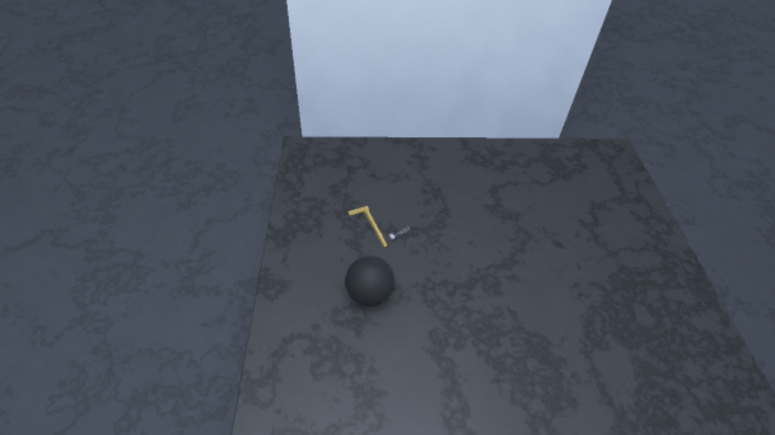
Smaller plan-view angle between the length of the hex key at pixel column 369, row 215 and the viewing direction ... 26°
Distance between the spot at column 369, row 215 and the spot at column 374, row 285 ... 6.7 inches
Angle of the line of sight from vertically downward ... 41°
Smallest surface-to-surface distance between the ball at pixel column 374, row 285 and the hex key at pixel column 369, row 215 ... 2.1 inches
